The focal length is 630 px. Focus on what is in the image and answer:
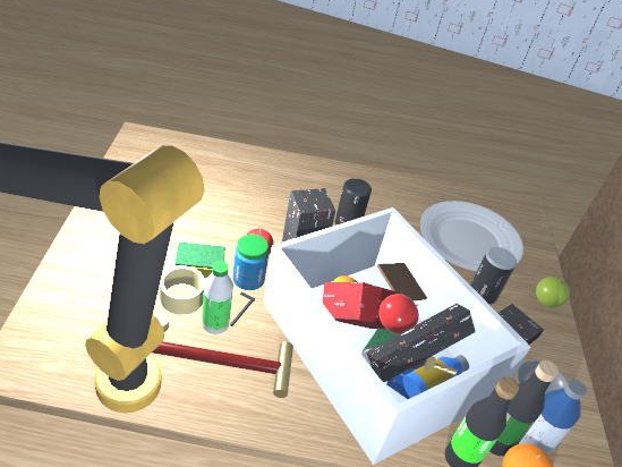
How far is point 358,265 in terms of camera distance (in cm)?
142.7

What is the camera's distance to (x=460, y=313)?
113.4 cm

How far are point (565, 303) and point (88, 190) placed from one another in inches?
44.53

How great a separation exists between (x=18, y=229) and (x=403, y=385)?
1.71 metres

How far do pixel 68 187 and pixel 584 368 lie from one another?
3.580ft

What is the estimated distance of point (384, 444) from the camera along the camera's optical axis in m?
1.07

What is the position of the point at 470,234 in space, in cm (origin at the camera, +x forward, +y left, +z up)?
(160.2, -39.6, -0.1)

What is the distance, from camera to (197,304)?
1.28 meters

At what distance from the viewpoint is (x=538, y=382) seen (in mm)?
1042

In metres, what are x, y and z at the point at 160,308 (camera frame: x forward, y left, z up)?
(1.280, 0.310, -0.155)

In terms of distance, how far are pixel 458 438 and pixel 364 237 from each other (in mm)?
450

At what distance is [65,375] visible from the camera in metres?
1.13

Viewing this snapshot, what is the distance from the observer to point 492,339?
47.32 inches

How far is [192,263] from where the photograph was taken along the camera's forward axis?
4.374 ft

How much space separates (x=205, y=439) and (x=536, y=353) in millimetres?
713

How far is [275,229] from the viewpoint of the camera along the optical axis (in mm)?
1508

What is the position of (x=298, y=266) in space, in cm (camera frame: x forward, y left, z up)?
(130.0, 2.6, -6.9)
